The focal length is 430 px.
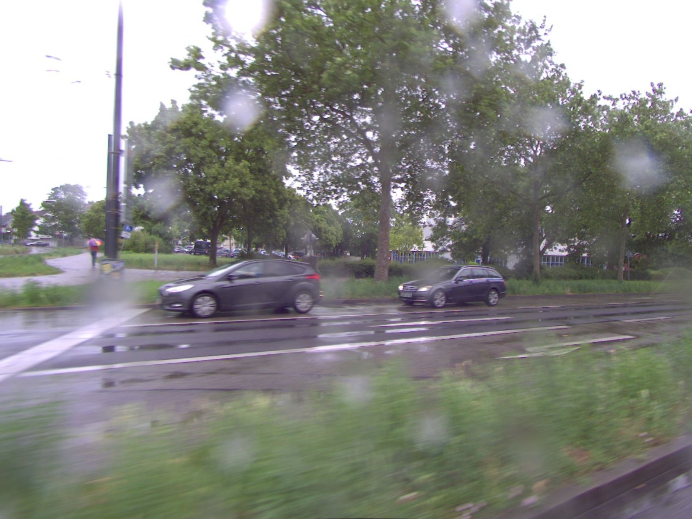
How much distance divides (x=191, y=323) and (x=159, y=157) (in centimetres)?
2451

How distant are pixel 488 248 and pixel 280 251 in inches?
1219

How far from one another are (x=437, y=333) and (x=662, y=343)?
13.2 ft

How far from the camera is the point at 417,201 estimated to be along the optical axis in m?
25.1

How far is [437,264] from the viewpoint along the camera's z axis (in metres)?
32.3

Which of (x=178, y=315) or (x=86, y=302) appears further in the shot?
(x=86, y=302)

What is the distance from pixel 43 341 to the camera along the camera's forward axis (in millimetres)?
6931

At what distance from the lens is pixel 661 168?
27.4 meters

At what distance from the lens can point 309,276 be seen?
1204 centimetres

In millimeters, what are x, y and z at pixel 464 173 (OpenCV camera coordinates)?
(6110, -4254, 21663)

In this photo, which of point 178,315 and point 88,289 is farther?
point 88,289

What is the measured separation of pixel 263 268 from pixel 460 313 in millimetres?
5616

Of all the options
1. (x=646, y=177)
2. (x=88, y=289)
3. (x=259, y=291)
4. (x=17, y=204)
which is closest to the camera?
(x=259, y=291)

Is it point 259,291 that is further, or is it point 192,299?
point 259,291

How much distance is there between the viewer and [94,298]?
12084mm

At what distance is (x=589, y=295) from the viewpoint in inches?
996

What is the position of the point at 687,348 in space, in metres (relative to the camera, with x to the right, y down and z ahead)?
(4.05, 1.02, 4.84)

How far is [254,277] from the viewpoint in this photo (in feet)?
36.6

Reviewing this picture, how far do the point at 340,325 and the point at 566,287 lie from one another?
1927 cm

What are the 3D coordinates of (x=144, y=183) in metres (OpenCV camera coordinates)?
(-15.85, -5.75, 34.52)

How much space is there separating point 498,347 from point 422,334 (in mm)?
1548

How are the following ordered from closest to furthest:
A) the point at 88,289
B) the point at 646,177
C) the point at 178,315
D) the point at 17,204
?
the point at 178,315, the point at 88,289, the point at 646,177, the point at 17,204

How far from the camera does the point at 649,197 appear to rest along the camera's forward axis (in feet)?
113
